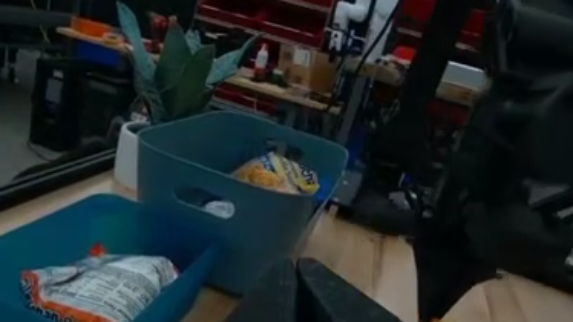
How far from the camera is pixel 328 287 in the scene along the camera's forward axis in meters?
0.086

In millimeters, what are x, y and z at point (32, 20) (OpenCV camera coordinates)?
(-1887, -1040, 3632)

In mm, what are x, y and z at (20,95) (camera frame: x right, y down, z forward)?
(-2163, -529, 3929)

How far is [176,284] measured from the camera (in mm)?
336

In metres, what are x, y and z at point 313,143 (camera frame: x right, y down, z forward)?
(0.034, -0.022, 0.662)

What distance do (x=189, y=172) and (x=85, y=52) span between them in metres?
3.382

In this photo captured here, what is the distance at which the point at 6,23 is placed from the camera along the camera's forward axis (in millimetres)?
3529

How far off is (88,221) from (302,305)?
1.248ft

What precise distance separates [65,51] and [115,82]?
1013mm

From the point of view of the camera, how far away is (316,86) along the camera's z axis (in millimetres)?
2889

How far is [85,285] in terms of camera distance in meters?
0.303

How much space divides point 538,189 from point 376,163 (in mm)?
381

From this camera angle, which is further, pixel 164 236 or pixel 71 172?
pixel 71 172

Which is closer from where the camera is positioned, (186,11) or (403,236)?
(403,236)

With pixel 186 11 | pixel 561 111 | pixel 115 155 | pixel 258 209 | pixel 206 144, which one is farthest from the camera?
pixel 186 11

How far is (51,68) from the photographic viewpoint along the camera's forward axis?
3.051 meters

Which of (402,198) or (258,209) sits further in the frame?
(402,198)

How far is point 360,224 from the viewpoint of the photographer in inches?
29.78

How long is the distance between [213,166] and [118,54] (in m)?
2.854

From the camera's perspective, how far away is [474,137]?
16.24 inches

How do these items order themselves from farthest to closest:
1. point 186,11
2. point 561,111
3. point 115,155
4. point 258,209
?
point 186,11
point 115,155
point 258,209
point 561,111

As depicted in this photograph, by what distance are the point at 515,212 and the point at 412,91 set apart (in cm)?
33.9

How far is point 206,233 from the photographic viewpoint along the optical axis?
440mm
